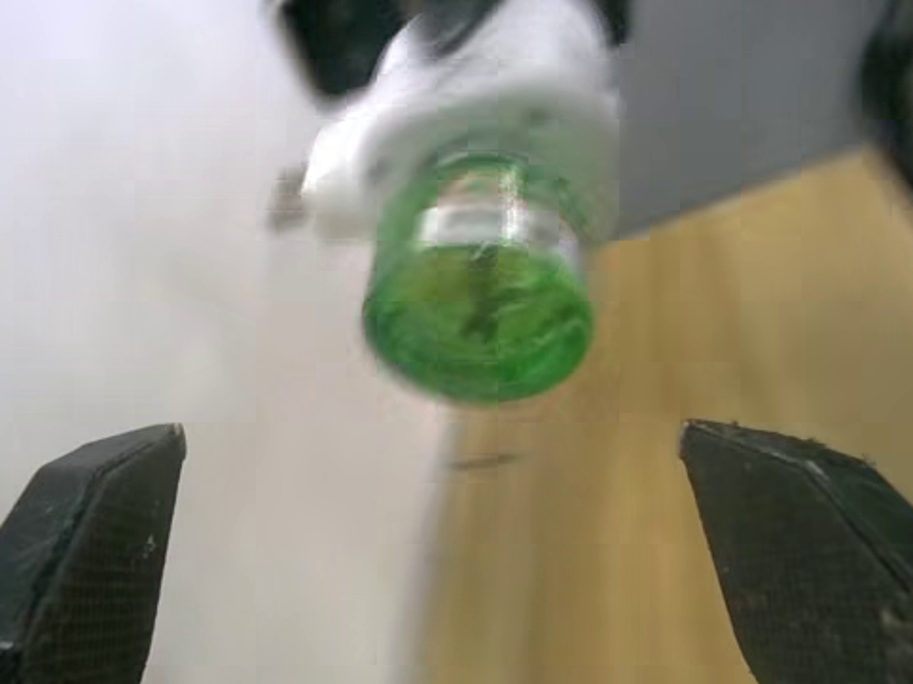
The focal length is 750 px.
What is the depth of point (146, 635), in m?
0.082
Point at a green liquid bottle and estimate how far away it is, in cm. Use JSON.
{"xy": [480, 315], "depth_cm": 12.4}
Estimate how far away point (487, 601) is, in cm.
36.7
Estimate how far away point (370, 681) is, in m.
0.332
